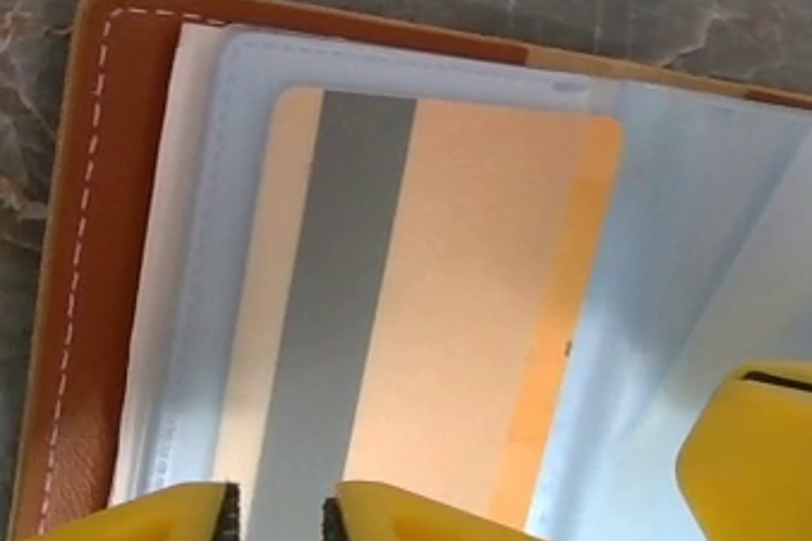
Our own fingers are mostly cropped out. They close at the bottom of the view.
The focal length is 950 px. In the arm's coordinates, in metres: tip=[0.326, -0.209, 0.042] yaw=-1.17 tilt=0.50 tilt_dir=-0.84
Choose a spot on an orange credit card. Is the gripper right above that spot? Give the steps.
Orange credit card: pixel (473, 295)
Where the gripper would land: (212, 440)
Error right in the image ≈ 0.036 m
Error up in the image ≈ 0.011 m
Image right, in the arm's axes = (cos(yaw), sin(yaw)) = (cos(-1.17), sin(-1.17)) = (0.390, -0.921)
Image up, in the arm's axes = (-sin(yaw), cos(yaw)) = (0.921, 0.390)
Move = error right × image right + error up × image up = 0.036 × (0.390, -0.921) + 0.011 × (0.921, 0.390) = (0.024, -0.029) m
Target = tip + move = (0.326, -0.209) + (0.024, -0.029) = (0.350, -0.238) m
Length of the move = √(0.024² + (-0.029)²) = 0.038 m
Lined up (within 0.02 m)? 0.038 ≥ 0.02, so no
